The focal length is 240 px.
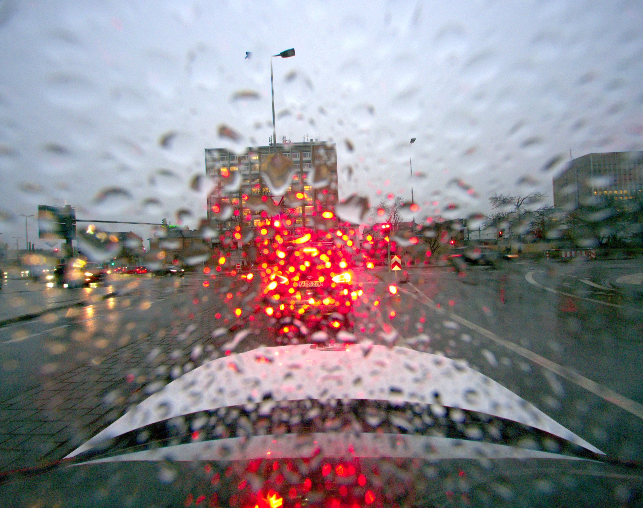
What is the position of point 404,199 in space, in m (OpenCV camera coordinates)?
(4.97, -3.27, 15.12)

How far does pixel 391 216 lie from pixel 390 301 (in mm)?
5772

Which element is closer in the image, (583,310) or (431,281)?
(583,310)

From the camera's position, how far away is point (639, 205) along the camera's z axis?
53737 mm

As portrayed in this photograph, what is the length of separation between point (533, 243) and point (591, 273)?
4019 cm

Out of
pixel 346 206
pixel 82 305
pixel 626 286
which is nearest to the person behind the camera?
pixel 626 286

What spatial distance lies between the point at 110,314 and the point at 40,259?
73491mm

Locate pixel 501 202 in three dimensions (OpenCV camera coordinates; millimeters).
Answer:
(32920, -9211, 45026)

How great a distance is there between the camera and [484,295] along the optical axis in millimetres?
8150

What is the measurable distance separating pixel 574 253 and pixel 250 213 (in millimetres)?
28382

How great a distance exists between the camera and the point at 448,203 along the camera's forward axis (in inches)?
457

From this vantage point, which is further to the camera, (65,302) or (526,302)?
(65,302)

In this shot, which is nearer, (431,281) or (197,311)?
(197,311)

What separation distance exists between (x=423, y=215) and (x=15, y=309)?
17383 mm

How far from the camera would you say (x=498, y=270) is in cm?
1493

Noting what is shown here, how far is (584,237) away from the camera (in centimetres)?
5469

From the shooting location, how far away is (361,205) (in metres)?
15.7

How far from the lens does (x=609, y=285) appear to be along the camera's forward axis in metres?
9.12

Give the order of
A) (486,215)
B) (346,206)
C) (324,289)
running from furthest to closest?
(486,215) > (346,206) > (324,289)

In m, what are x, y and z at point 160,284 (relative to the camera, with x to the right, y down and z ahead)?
(-36.21, 6.80, 52.69)

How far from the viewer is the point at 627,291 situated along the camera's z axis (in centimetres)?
811

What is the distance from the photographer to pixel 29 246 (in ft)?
172

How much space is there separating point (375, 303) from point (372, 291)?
2.04 feet
